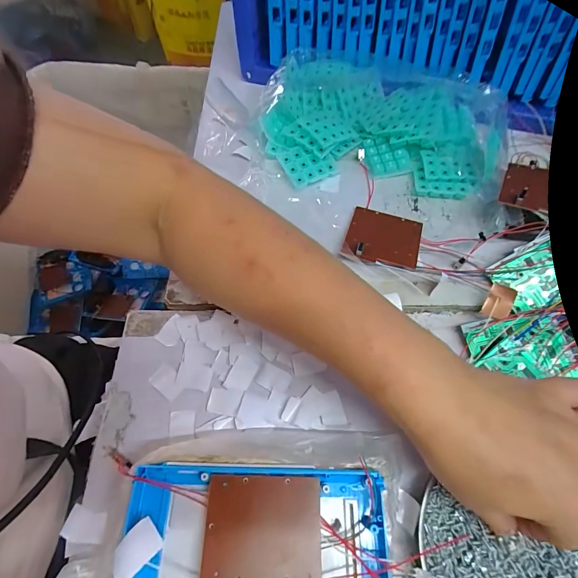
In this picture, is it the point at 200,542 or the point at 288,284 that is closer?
the point at 288,284

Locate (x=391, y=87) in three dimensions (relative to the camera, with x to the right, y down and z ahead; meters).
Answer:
(0.128, -0.252, 0.413)

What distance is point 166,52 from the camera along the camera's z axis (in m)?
1.463

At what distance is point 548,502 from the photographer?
0.164 meters

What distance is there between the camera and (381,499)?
0.219 meters

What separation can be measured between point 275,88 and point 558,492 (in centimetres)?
39.6

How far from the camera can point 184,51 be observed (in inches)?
54.05

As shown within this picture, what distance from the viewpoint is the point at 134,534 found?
198mm

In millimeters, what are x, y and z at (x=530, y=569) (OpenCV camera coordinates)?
(154, 179, 211)

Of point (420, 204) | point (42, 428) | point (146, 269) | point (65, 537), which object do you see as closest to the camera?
point (65, 537)

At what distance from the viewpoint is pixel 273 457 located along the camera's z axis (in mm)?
231

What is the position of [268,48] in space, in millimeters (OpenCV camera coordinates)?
(-28, -327, 448)

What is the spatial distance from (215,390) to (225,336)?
0.048m

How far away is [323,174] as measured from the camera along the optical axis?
0.379 metres

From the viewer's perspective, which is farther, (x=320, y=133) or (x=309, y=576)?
(x=320, y=133)

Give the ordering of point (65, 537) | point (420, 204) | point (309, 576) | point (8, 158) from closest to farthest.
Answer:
point (8, 158)
point (309, 576)
point (65, 537)
point (420, 204)

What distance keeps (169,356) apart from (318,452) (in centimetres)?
15.3

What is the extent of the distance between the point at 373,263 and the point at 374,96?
0.240 m

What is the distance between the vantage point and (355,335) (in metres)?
0.179

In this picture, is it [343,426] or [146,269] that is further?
[146,269]

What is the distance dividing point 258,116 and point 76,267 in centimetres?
78.4

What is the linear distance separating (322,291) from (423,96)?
0.321 meters

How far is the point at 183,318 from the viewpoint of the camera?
0.313m
